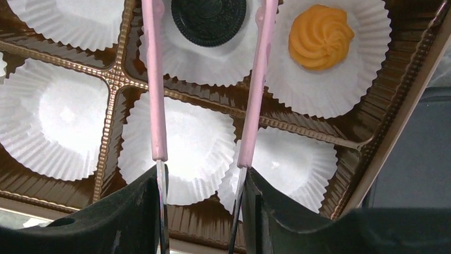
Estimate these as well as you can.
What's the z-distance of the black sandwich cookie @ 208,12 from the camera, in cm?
17.6
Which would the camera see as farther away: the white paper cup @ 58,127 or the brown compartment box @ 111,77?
white paper cup
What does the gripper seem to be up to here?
It seems to be placing treats into, or picking them out of, the paper-lined compartments of a box.
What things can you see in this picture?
I can see a brown divided box, white fluted paper liners, an orange swirled treat, a dark round item and a gripper with pink-covered fingers.
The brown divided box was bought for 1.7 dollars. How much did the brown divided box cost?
1.7 dollars
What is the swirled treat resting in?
The swirled treat is resting in a white fluted paper liner inside a compartment of the brown box.
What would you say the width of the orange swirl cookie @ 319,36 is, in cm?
4.0
